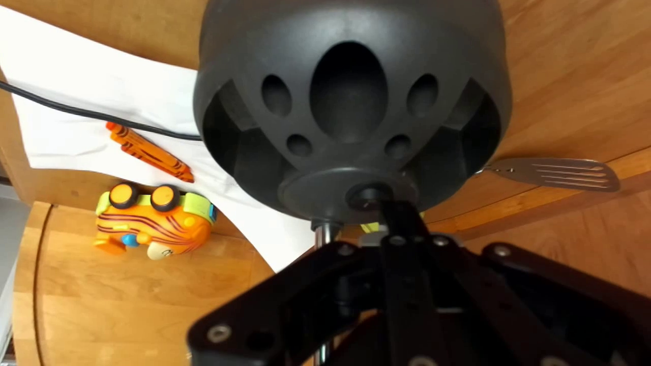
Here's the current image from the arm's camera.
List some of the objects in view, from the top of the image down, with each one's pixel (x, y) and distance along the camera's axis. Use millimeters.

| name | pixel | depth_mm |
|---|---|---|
| white paper | [43, 59] | 220 |
| orange crayon | [121, 134] | 286 |
| metal slotted spatula | [585, 175] | 290 |
| orange toy car | [169, 222] | 390 |

